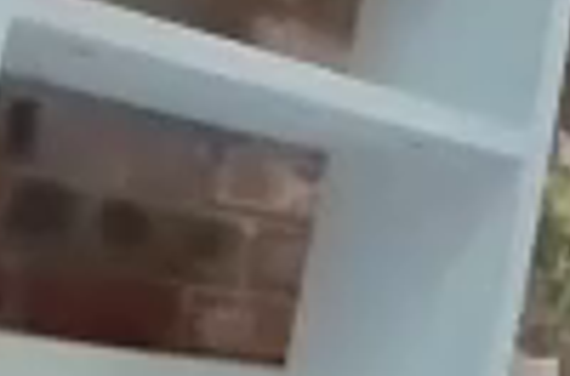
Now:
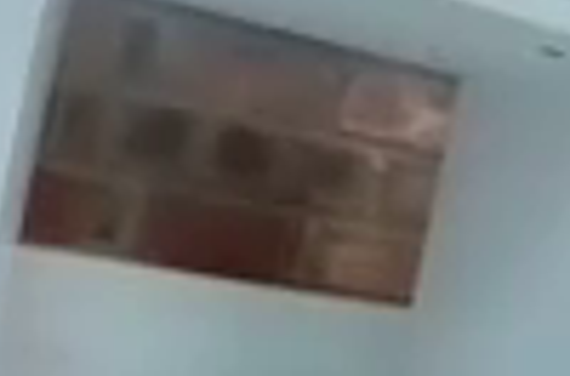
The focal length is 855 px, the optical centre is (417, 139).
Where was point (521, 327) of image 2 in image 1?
out of view
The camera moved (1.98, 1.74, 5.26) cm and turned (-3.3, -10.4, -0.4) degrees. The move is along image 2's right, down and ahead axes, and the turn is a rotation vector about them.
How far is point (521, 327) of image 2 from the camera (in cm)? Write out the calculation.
Match in image 1: out of view, so can't triangulate
Depth by eye: about 42.9 cm
